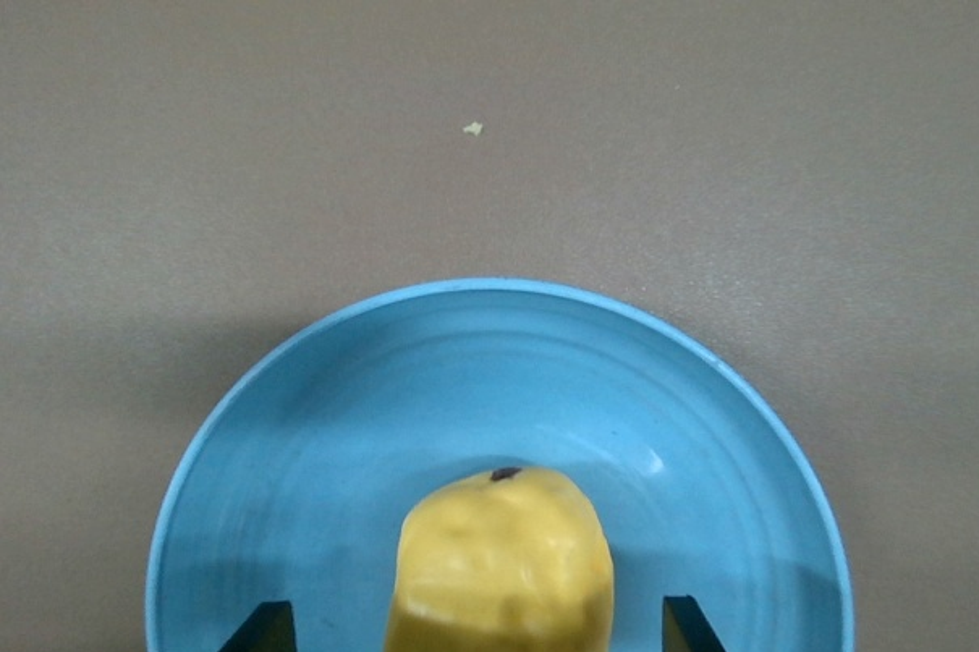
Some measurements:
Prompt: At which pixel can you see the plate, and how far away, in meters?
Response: (484, 374), 0.181 m

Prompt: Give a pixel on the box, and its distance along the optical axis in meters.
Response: No box in view.

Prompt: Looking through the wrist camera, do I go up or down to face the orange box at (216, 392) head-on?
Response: Orange box not found.

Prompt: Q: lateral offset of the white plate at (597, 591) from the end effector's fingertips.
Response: No white plate in this image.

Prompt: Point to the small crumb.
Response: (471, 130)

